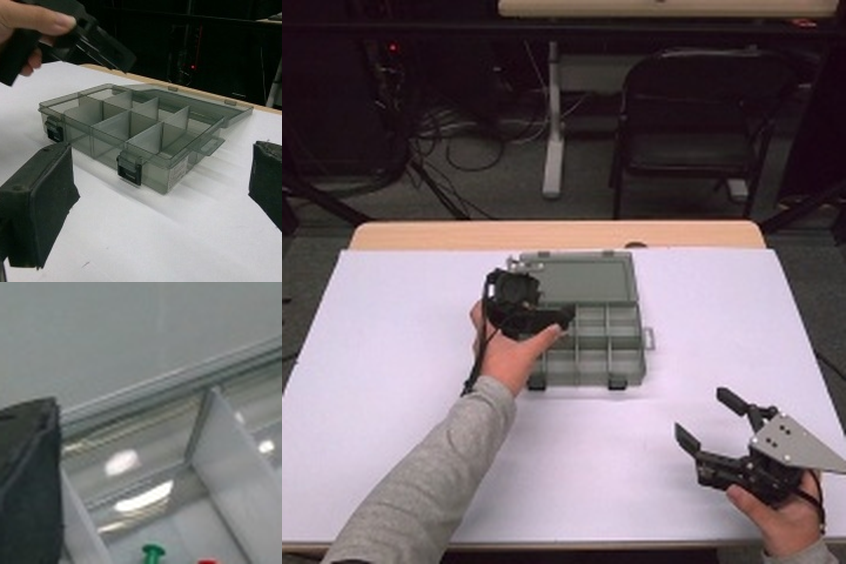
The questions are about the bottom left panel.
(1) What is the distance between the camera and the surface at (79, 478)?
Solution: 19.0 centimetres
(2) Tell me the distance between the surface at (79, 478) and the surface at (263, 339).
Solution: 8.3 centimetres
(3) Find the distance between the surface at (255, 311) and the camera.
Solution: 22.7 centimetres
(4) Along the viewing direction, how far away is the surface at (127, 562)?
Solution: 17.9 centimetres
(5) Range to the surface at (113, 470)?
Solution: 18.9 centimetres
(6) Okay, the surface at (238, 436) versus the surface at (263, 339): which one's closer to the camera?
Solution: the surface at (238, 436)
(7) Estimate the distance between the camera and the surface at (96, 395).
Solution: 19.7 centimetres
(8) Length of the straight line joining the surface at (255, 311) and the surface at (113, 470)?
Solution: 8.5 centimetres
